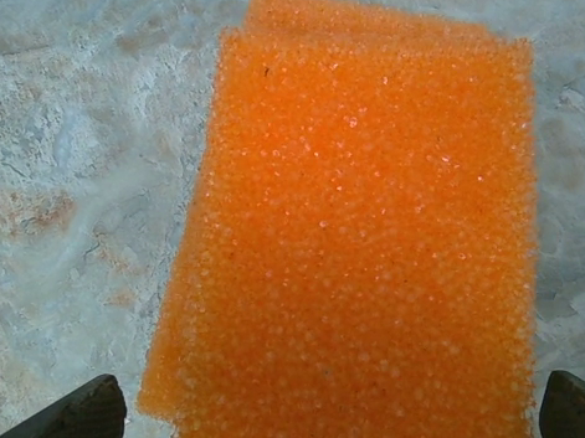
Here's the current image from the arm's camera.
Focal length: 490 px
**how far to strafe and how far to raise or lower to aim at the coarse orange foam sponge at (x=340, y=359)
(in cm)**
0.1 centimetres right / 1.0 centimetres up

